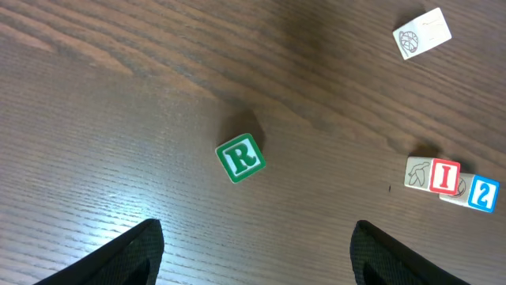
Tell me whether the jaws would still fall short of the block at pixel [239, 154] once pushed 0.06 m along their axis. (yes/no)
yes
Which way to the block at pixel [239, 154] from the tool tip, left or right?
Easy: left.
